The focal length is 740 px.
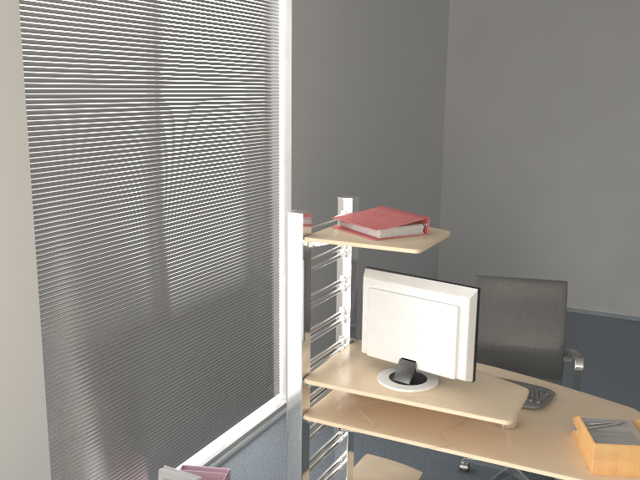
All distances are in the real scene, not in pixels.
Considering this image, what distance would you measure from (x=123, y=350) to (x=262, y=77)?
1767mm

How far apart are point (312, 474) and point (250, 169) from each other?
1.72 meters

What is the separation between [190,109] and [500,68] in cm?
407

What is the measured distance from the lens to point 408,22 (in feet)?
19.9

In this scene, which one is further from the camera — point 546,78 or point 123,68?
point 546,78

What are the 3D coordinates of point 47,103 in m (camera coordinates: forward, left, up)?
(2.86, 1.05, 0.53)

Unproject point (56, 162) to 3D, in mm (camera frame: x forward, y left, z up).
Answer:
(2932, 1042, 307)

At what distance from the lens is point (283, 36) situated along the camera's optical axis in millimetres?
4390

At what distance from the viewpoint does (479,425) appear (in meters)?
2.95

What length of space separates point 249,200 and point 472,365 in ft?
6.12

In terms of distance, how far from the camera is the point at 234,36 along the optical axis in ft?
13.0

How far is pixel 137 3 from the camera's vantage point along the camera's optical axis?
128 inches

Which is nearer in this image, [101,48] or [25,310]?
[25,310]

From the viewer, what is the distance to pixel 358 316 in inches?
225

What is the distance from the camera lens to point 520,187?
6.99 m

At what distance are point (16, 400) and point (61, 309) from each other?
1.36 ft

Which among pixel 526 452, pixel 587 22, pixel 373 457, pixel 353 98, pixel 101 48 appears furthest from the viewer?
pixel 587 22

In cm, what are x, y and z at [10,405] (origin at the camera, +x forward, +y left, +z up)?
(276, 115, -61)

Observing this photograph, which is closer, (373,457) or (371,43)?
(373,457)

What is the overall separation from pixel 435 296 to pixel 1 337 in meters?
1.62

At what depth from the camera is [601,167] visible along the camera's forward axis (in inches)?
261

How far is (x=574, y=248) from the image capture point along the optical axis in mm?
6867

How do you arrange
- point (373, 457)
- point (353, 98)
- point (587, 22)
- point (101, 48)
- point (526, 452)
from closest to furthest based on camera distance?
point (526, 452)
point (101, 48)
point (373, 457)
point (353, 98)
point (587, 22)
